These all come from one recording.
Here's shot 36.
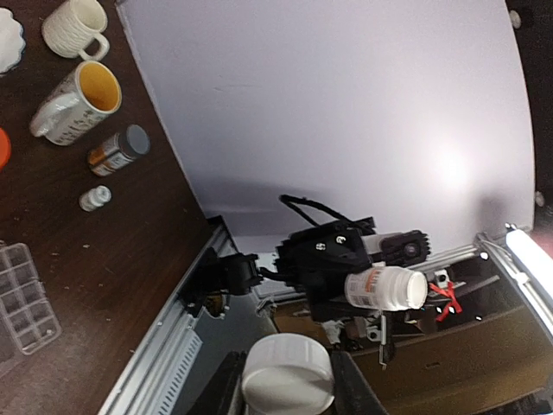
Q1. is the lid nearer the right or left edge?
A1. left

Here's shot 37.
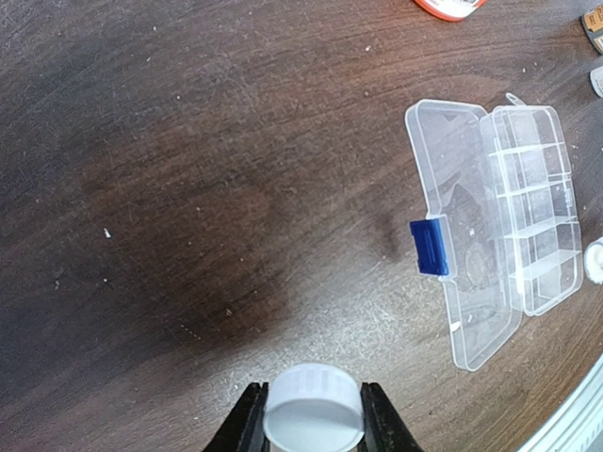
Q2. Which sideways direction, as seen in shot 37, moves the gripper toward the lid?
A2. right

